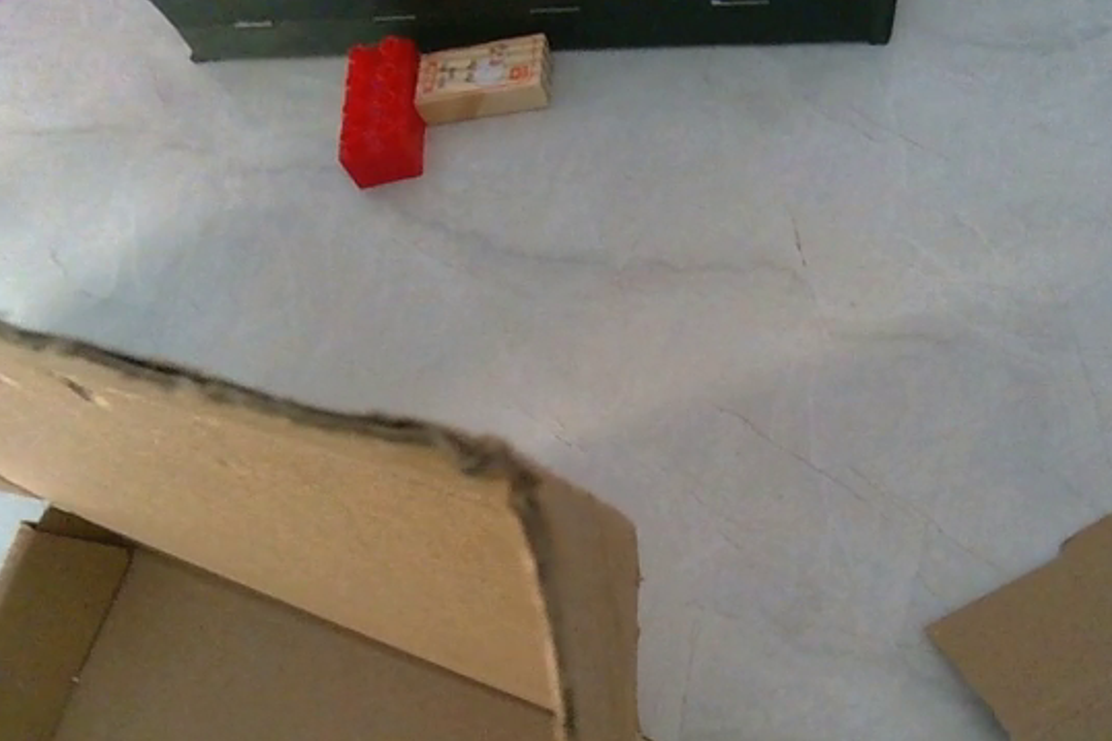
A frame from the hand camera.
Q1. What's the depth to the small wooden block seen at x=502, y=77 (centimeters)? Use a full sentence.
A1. Seen from the camera, the small wooden block seen at x=502, y=77 lies at a depth of 34.9 cm.

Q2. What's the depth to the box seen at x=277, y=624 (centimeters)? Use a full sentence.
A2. Seen from the camera, the box seen at x=277, y=624 lies at a depth of 27.1 cm.

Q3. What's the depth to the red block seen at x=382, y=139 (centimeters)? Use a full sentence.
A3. Seen from the camera, the red block seen at x=382, y=139 lies at a depth of 34.8 cm.

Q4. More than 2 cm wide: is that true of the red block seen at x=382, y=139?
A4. yes

